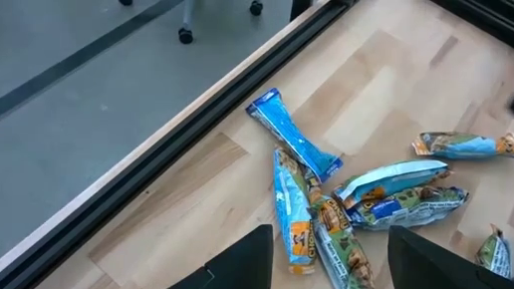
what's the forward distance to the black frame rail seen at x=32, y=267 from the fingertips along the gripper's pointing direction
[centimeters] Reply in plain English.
In the pointing direction, the distance still to close between the jaws and the black frame rail seen at x=32, y=267 is 12.4 cm.
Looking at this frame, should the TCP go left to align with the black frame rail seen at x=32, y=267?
Yes
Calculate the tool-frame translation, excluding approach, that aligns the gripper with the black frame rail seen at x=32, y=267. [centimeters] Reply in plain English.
To line the gripper up with the black frame rail seen at x=32, y=267 in its own frame, it should move 23.0 cm to the left and 9.9 cm down.
